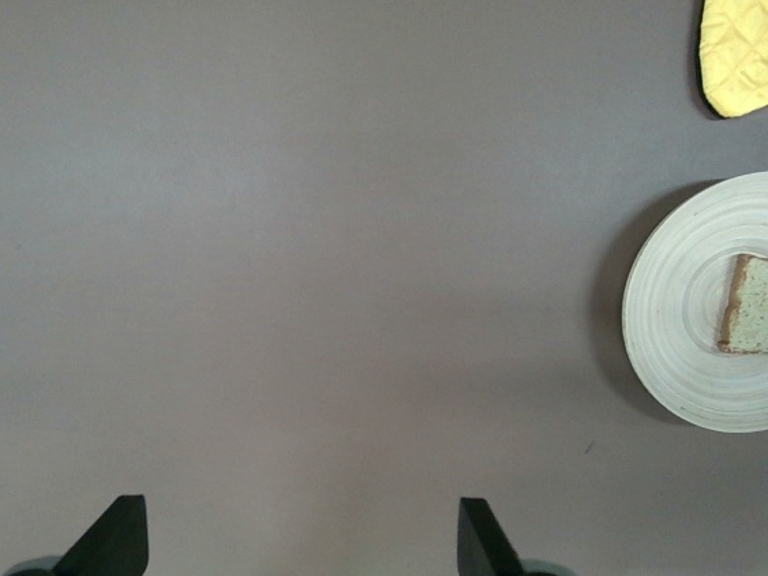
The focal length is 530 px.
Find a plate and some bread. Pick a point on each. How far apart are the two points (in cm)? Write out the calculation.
Plate: pixel (675, 299), depth ≈ 61.7 cm
Bread: pixel (745, 320), depth ≈ 62.4 cm
Offset across the image ≈ 9.1 cm
Depth offset = 62.4 - 61.7 = 0.7 cm
Distance = √(offset across the image² + depth offset²) = √(9.1² + 0.7²) = 9.1 cm
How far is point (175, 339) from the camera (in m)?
0.654
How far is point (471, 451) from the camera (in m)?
0.676
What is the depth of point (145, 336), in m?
0.653
